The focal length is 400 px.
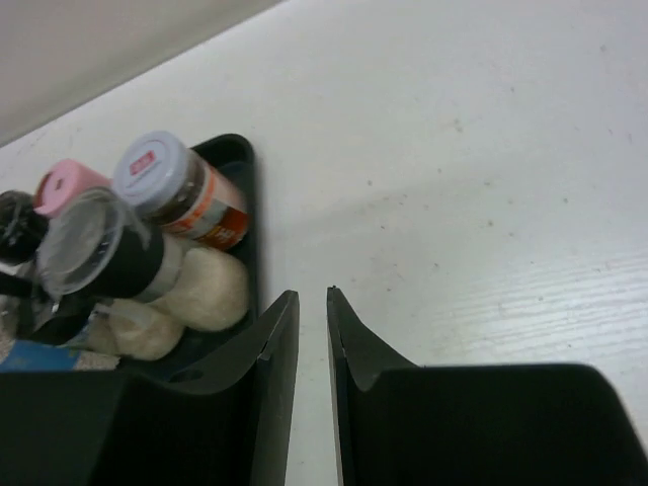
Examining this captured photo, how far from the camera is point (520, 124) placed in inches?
10.81

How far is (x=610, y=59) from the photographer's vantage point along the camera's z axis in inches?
10.44

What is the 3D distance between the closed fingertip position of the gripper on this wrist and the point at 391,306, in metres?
0.128

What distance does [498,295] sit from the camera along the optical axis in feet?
0.789

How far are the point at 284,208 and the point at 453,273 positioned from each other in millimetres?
149

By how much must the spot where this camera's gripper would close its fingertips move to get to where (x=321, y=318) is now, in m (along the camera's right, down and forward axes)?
(0.002, 0.032, 0.134)

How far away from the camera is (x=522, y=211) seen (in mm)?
253

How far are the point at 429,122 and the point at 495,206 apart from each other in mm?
88

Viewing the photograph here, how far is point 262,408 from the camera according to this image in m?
0.072

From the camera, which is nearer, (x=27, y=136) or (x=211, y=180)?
(x=211, y=180)

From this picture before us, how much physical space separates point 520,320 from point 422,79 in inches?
8.09

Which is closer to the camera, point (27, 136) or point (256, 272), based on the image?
point (256, 272)

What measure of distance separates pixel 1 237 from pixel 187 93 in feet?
0.816

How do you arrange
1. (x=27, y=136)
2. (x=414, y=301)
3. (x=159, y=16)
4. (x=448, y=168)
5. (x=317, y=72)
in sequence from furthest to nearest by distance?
(x=27, y=136)
(x=159, y=16)
(x=317, y=72)
(x=448, y=168)
(x=414, y=301)

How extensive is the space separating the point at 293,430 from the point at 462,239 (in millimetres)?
168

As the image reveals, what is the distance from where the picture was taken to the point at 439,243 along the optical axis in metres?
0.267

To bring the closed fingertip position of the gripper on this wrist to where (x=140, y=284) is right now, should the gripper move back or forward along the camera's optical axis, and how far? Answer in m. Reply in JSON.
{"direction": "forward", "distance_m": 0.079}

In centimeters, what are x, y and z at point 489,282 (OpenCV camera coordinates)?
(10.1, 2.2, 24.5)

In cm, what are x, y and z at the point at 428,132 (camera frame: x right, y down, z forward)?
(7.9, -8.7, 30.3)

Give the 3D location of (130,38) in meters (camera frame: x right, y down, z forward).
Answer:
(-0.251, -0.266, 0.504)

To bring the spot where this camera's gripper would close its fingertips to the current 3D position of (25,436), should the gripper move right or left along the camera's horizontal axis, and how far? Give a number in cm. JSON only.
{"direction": "left", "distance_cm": 1.9}

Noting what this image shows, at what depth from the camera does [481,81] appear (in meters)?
0.300

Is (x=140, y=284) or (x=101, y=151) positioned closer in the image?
(x=140, y=284)

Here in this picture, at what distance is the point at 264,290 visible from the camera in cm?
31.0

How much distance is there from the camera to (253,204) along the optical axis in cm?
32.6

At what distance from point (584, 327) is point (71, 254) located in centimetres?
28.2

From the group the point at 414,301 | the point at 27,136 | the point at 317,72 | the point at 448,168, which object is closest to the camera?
the point at 414,301
